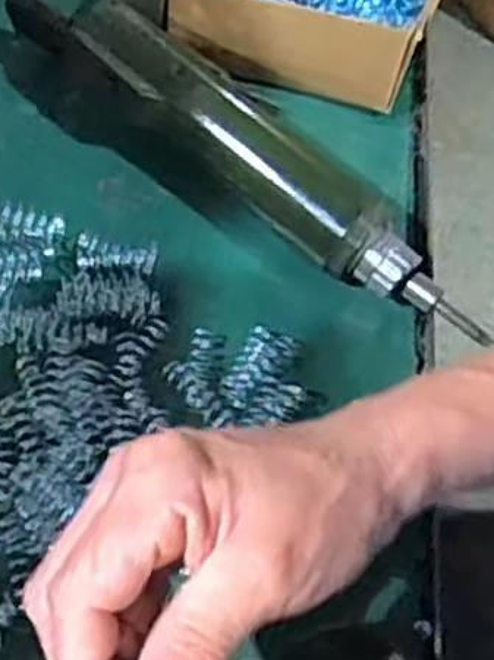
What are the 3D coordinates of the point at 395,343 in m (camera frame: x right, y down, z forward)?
(0.067, 0.006, 0.470)

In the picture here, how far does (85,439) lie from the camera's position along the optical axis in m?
0.411

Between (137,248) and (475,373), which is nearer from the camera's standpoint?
(475,373)

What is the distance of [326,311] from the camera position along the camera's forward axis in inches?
18.43

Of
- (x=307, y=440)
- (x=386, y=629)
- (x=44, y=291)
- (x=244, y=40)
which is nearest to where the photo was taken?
(x=307, y=440)

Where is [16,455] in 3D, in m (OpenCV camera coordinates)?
(-0.095, 0.052, 0.407)

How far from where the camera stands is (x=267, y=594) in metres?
0.275

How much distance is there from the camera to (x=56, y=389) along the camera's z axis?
424 millimetres

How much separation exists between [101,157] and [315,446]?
24.1 cm

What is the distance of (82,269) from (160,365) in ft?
0.197

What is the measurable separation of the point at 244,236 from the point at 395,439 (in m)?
0.187

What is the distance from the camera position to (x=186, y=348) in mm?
444

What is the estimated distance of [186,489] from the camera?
278mm

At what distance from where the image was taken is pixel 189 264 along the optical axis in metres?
0.467

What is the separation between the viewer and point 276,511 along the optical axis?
0.929ft

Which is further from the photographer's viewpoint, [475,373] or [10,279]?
[10,279]

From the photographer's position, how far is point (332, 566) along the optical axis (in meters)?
0.287

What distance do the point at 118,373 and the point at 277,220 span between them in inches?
4.06

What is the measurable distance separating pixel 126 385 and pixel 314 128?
0.172 meters

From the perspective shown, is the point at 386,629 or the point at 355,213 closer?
the point at 386,629

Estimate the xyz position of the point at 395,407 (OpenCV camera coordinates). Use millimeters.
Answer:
(46, 24, 319)

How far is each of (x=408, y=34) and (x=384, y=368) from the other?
0.155m

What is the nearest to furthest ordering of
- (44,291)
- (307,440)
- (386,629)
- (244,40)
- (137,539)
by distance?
(137,539) < (307,440) < (386,629) < (44,291) < (244,40)
